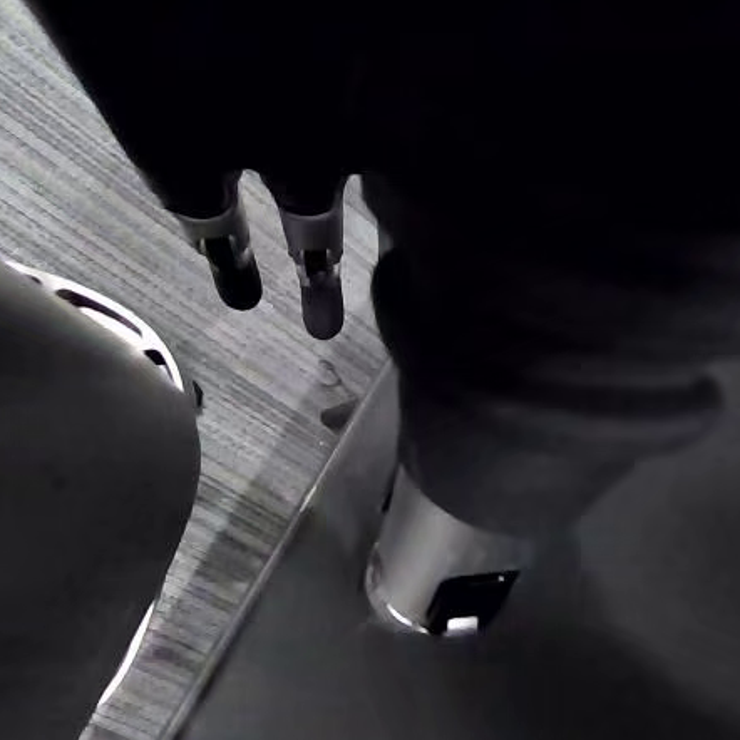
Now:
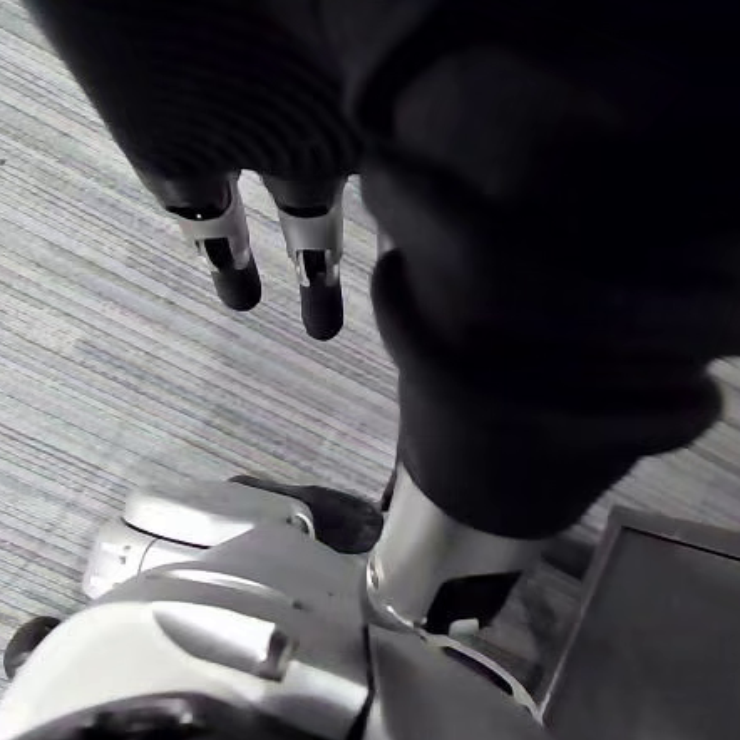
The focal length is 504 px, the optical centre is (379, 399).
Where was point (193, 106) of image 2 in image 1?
on the gripper
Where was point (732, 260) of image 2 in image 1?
on the gripper
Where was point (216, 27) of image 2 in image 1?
on the gripper
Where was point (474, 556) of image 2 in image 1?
on the gripper
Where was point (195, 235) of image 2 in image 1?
on the gripper
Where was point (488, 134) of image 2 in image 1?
on the gripper
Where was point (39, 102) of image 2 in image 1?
out of view
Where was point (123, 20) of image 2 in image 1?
on the gripper
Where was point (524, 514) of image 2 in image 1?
on the gripper
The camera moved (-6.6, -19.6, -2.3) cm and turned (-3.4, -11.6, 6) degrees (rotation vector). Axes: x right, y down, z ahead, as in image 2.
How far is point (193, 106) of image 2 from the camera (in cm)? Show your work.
In image 1: it moves with the camera, so can't triangulate
Depth by eye: about 7.7 cm
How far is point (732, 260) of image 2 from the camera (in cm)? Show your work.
In image 1: it moves with the camera, so can't triangulate
Depth by eye: about 5.2 cm
